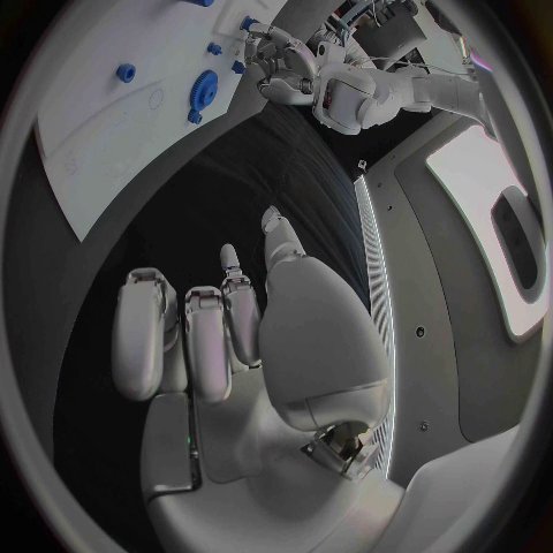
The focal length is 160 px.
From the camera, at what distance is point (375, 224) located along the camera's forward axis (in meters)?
1.63

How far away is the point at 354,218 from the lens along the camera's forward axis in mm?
1693

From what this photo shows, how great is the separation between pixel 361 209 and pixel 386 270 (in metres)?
1.06

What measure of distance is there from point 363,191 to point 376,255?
1202mm

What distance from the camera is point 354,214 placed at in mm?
1751

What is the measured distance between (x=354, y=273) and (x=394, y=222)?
0.84 metres

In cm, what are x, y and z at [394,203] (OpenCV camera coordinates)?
(151.3, -72.4, 148.5)

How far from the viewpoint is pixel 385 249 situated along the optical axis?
1.36 metres

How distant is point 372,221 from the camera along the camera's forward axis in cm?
167.8

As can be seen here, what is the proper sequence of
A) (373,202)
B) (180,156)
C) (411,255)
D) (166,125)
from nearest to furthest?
(166,125)
(180,156)
(411,255)
(373,202)

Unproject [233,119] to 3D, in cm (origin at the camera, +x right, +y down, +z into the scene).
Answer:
(-12.7, -41.3, 40.1)

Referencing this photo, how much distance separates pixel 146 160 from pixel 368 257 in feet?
6.01

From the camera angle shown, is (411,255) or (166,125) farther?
(411,255)

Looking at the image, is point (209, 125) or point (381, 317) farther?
point (381, 317)

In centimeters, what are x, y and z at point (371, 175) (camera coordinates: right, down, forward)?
(170.2, -138.2, 212.6)

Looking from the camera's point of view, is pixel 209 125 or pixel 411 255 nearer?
pixel 209 125

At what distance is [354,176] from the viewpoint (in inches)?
98.36

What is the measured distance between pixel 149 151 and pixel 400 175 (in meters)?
2.61

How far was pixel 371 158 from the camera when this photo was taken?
2182 millimetres

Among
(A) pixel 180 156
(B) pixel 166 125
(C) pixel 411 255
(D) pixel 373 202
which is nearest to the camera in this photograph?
(B) pixel 166 125

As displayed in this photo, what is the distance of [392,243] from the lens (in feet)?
4.30

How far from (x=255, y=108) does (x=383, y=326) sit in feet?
4.71

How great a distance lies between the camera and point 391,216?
146.3 cm
